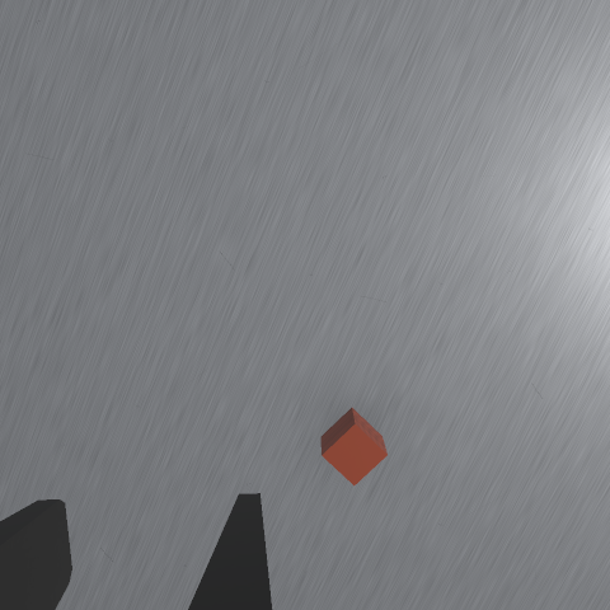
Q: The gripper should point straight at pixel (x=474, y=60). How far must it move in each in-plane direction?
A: right by 4.4 inches, up by 5.1 inches
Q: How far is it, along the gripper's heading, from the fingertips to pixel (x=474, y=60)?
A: 10.5 inches
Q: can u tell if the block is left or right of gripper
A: right
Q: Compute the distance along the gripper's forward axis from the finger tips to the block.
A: 9.6 inches
